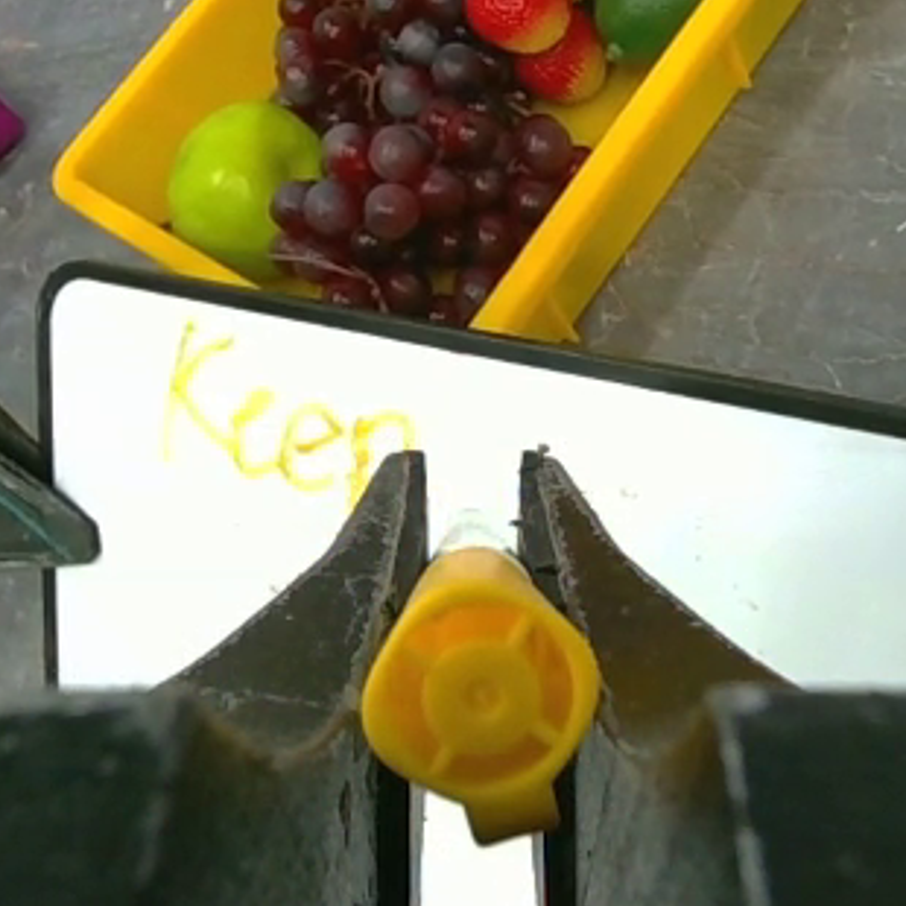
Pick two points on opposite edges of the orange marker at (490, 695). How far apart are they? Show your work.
Physical size ≈ 1.5 cm
Opposite edges: (418, 784), (558, 612)
Apparent size = √((558 - 418)² + (784 - 612)²) = 222 px
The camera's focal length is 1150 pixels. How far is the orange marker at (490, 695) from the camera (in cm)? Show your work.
Distance from the camera = focal length × physical size / apparent size = 1150 × 1.5 / 222 = 7.8 cm
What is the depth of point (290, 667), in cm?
8.4
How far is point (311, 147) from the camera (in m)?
0.479
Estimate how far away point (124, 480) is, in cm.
33.7
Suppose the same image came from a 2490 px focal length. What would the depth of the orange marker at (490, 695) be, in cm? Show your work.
Distance from the camera = focal length × physical size / apparent size = 2490 × 1.5 / 222 = 16.8 cm
